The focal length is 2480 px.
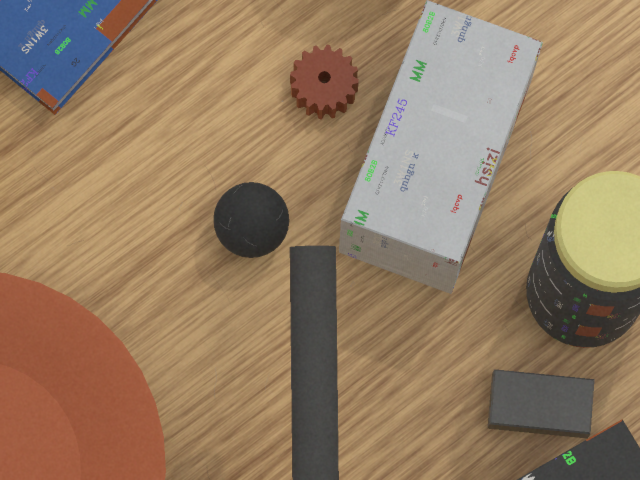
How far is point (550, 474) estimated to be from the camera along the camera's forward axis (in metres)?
1.157

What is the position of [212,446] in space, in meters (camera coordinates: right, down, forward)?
(-0.056, 0.107, 1.292)

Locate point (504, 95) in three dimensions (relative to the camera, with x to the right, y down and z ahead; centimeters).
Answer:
(9.4, -7.3, 126.3)

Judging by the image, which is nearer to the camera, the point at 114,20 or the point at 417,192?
the point at 417,192

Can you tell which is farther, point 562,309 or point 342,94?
point 342,94

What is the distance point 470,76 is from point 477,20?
0.030 meters

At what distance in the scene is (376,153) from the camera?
1.255 metres

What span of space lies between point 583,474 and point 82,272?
0.308 meters

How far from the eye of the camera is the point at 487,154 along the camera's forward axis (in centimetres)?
125.6

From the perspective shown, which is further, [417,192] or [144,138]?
[144,138]

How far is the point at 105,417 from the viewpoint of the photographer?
1284 mm

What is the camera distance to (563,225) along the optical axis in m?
1.175

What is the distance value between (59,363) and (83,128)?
13.1 centimetres

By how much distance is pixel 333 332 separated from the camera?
1.171 m

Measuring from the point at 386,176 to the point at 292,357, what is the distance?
0.418ft

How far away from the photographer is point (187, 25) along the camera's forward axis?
4.416 ft

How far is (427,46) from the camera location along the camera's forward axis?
126.9 centimetres
